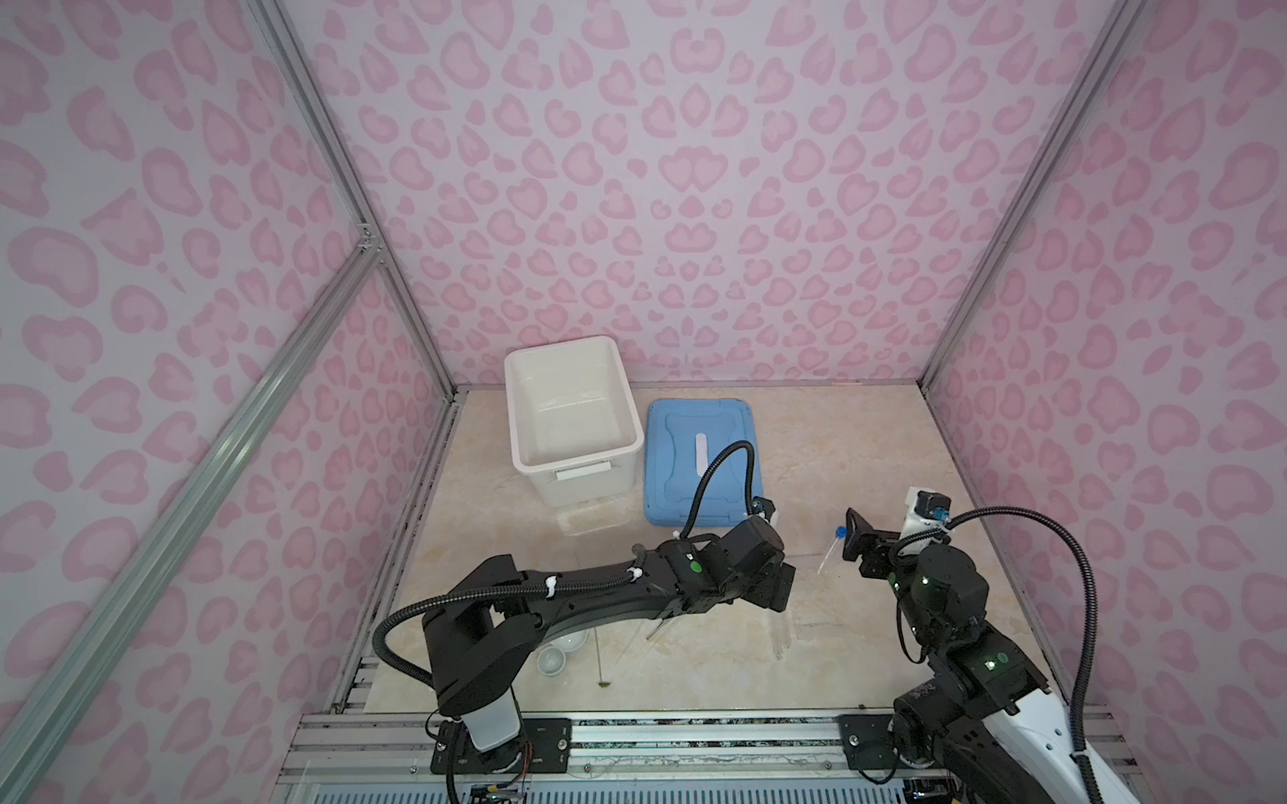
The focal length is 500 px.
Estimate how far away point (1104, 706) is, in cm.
78.3
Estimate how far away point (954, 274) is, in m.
1.044
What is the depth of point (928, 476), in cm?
106.6
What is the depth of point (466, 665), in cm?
43.7
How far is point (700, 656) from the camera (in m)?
0.834
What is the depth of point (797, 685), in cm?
80.8
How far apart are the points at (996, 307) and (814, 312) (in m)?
0.358
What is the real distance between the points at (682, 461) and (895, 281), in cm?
58.8
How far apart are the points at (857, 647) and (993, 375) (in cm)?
63.1
